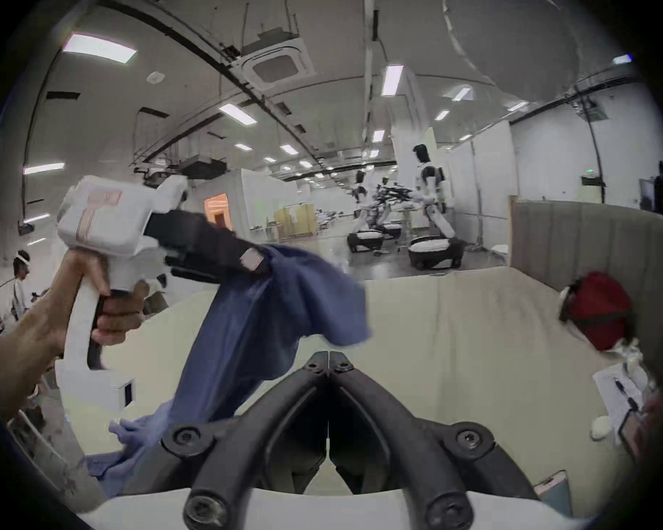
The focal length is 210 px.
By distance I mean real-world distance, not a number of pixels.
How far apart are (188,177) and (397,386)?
26.506 feet

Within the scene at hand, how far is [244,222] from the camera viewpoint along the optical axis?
6.81 m

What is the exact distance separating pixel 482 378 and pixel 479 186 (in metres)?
3.25

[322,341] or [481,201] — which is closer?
[322,341]

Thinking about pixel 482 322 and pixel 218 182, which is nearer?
pixel 482 322

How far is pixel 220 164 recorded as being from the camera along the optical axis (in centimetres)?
600.8

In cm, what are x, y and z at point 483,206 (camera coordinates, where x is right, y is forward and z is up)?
(229.7, 246.7, 89.4)

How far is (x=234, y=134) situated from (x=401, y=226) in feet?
23.40

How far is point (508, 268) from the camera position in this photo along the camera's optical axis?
81.3cm

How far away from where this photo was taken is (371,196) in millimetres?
3714

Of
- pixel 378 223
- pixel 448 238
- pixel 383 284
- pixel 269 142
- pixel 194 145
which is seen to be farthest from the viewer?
pixel 269 142

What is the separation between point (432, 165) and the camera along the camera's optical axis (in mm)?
1998

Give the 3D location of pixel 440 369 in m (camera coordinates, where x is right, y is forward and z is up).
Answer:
(0.238, 0.369, -0.228)

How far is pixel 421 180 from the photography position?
218.9cm

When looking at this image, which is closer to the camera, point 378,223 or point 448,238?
point 448,238

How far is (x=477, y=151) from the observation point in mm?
2243

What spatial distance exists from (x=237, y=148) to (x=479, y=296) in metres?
9.31

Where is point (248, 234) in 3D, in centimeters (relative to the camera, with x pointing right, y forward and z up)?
(-295.9, 691.0, 109.9)

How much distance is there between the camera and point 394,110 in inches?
184.71

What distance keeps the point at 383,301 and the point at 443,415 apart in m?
0.52

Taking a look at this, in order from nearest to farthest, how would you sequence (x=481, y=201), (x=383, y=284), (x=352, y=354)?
1. (x=352, y=354)
2. (x=383, y=284)
3. (x=481, y=201)

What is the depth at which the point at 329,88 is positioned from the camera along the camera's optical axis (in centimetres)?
494.9

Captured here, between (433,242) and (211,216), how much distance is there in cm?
768.7
